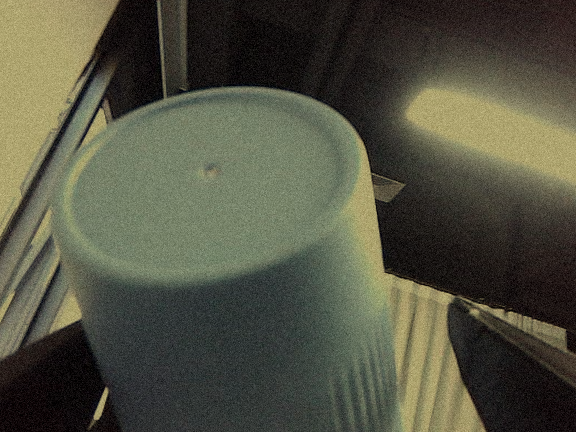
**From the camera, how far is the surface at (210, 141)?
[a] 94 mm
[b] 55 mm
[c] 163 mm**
[a]

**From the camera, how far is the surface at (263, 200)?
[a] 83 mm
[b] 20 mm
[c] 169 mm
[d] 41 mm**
[a]

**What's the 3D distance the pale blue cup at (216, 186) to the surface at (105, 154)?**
24 mm.

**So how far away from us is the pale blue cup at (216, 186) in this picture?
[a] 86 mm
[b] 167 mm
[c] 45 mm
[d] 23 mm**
[a]

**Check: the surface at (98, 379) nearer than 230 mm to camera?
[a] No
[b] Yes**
[b]

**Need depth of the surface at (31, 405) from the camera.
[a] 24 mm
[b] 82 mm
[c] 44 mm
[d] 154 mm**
[b]

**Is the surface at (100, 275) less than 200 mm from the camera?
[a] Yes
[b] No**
[a]

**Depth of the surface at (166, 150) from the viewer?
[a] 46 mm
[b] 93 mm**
[b]

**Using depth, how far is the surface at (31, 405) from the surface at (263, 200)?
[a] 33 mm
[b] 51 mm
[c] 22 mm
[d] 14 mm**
[b]

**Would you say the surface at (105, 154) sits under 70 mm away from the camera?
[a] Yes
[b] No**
[b]

